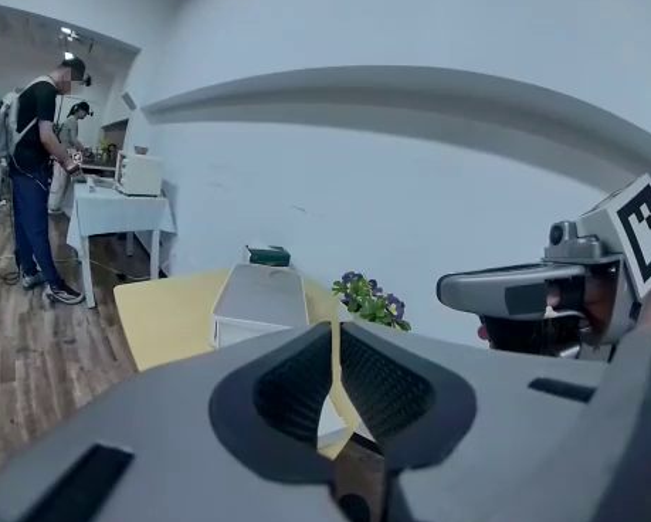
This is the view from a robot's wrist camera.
Give a pixel on a white box, and its distance along the optical axis in inches. Don't guess: give "NOT_FOUND" if it isn't shown. -> 261,292, 20 inches
Tell me which of the point at 160,48 and the point at 339,251 is more distant from the lens. -> point at 160,48
